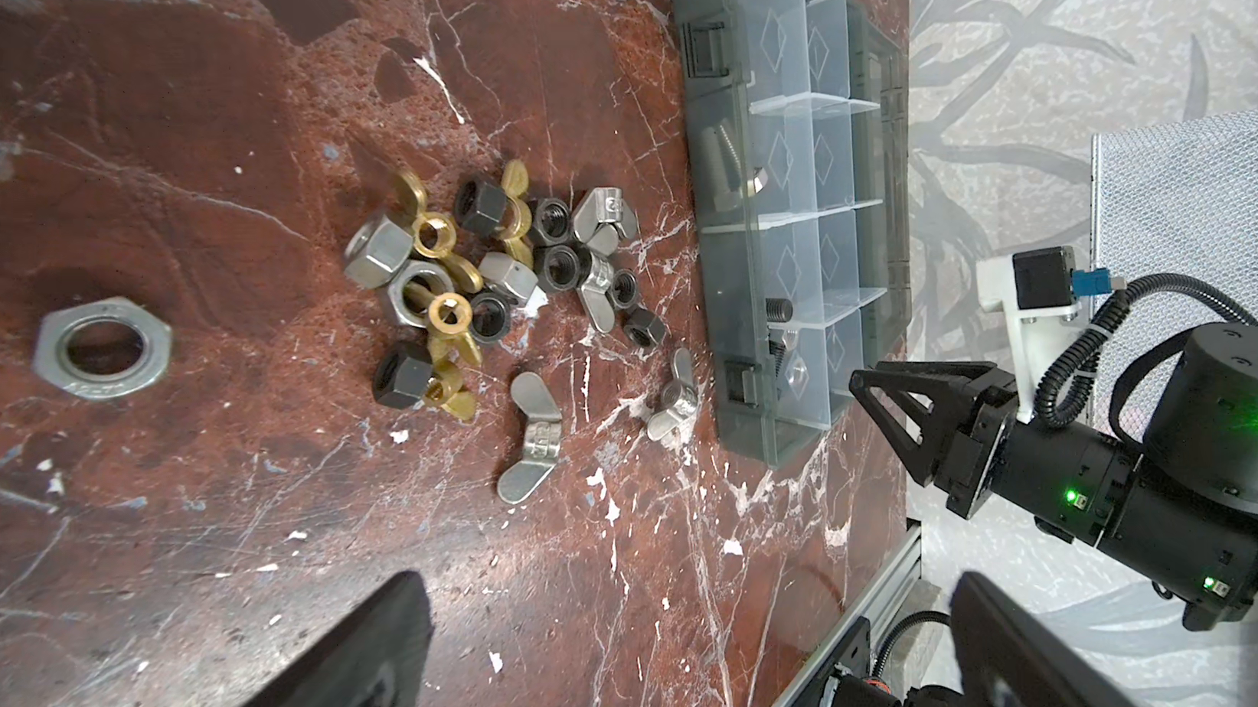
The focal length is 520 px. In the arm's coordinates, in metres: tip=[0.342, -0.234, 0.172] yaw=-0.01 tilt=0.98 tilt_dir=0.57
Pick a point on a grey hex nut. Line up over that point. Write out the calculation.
Grey hex nut: at (378, 249)
Spot straight below the gripper: (363, 455)
Offset right in the picture ≈ -0.004 m
Offset up in the picture ≈ 0.070 m
Picture right, in the arm's axes = (cos(yaw), sin(yaw)) = (cos(-0.01), sin(-0.01)) = (1.000, -0.010)
Picture up, in the arm's axes = (-sin(yaw), cos(yaw)) = (0.010, 1.000)
Move = offset right · picture right + offset up · picture up = -0.004 · (1.000, -0.010) + 0.070 · (0.010, 1.000) = (-0.003, 0.070) m
Goal = tip + move = (0.342, -0.234) + (-0.003, 0.070) = (0.339, -0.164) m
Distance to move = √((-0.003)² + 0.070²) = 0.070 m
Lined up before moving (within 0.02 m)? 0.070 ≥ 0.02, so no
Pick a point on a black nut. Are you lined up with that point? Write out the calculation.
Black nut: at (403, 373)
Spot straight below the gripper: (363, 455)
Offset right in the picture ≈ 0.006 m
Offset up in the picture ≈ 0.029 m
Picture right, in the arm's axes = (cos(yaw), sin(yaw)) = (cos(-0.01), sin(-0.01)) = (1.000, -0.010)
Picture up, in the arm's axes = (-sin(yaw), cos(yaw)) = (0.010, 1.000)
Move = offset right · picture right + offset up · picture up = 0.006 · (1.000, -0.010) + 0.029 · (0.010, 1.000) = (0.006, 0.029) m
Goal = tip + move = (0.342, -0.234) + (0.006, 0.029) = (0.348, -0.205) m
Distance to move = √(0.006² + 0.029²) = 0.030 m
Lined up (within 0.02 m)? 0.030 ≥ 0.02, so no
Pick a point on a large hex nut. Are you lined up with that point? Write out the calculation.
Large hex nut: at (97, 386)
Spot straight below the gripper: (363, 455)
Offset right in the picture ≈ -0.065 m
Offset up in the picture ≈ 0.032 m
Picture right, in the arm's axes = (cos(yaw), sin(yaw)) = (cos(-0.01), sin(-0.01)) = (1.000, -0.010)
Picture up, in the arm's axes = (-sin(yaw), cos(yaw)) = (0.010, 1.000)
Move = offset right · picture right + offset up · picture up = -0.065 · (1.000, -0.010) + 0.032 · (0.010, 1.000) = (-0.065, 0.033) m
Goal = tip + move = (0.342, -0.234) + (-0.065, 0.033) = (0.277, -0.201) m
Distance to move = √((-0.065)² + 0.033²) = 0.073 m
Lined up (within 0.02 m)? 0.073 ≥ 0.02, so no
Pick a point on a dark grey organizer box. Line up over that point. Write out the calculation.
Dark grey organizer box: at (792, 70)
Spot straight below the gripper: (363, 455)
Offset right in the picture ≈ 0.229 m
Offset up in the picture ≈ 0.196 m
Picture right, in the arm's axes = (cos(yaw), sin(yaw)) = (cos(-0.01), sin(-0.01)) = (1.000, -0.010)
Picture up, in the arm's axes = (-sin(yaw), cos(yaw)) = (0.010, 1.000)
Move = offset right · picture right + offset up · picture up = 0.229 · (1.000, -0.010) + 0.196 · (0.010, 1.000) = (0.231, 0.194) m
Goal = tip + move = (0.342, -0.234) + (0.231, 0.194) = (0.573, -0.040) m
Distance to move = √(0.231² + 0.194²) = 0.302 m
Lined up before moving (within 0.02 m)? 0.302 ≥ 0.02, so no
